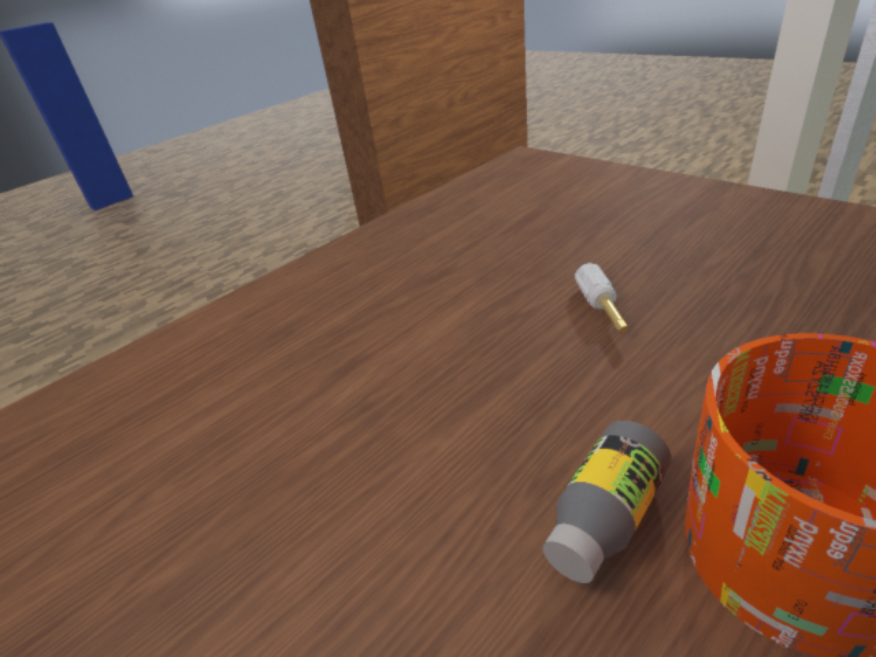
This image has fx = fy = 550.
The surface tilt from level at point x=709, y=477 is 88 deg.
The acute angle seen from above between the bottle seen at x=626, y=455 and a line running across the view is 52 deg.
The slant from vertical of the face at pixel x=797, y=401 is 2 deg.
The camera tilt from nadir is 54 deg.
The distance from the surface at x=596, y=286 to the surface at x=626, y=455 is 219 mm.
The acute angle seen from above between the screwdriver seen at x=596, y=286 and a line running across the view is 84 deg.
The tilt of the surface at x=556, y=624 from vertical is 90 deg.
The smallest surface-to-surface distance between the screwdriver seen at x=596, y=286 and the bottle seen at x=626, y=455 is 130 mm.
